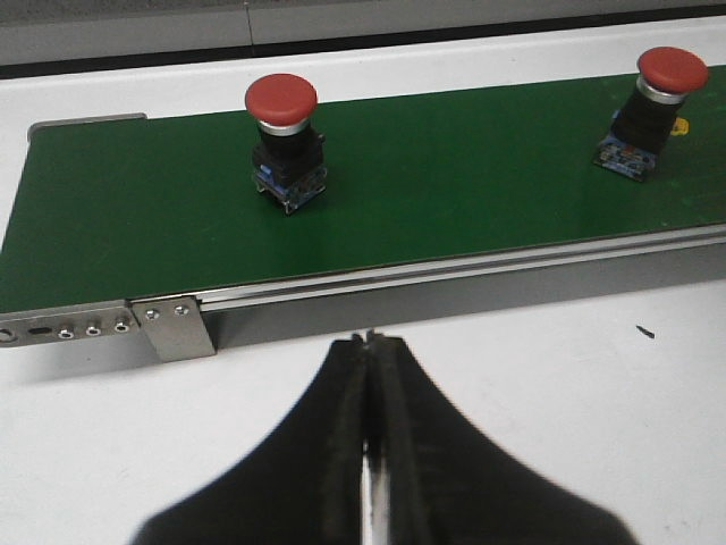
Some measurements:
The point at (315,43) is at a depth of 56.0 cm.
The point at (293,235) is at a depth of 33.0 cm.
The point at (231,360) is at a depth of 35.6 cm.
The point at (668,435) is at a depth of 33.4 cm.
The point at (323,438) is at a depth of 7.8 cm.
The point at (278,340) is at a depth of 36.6 cm.
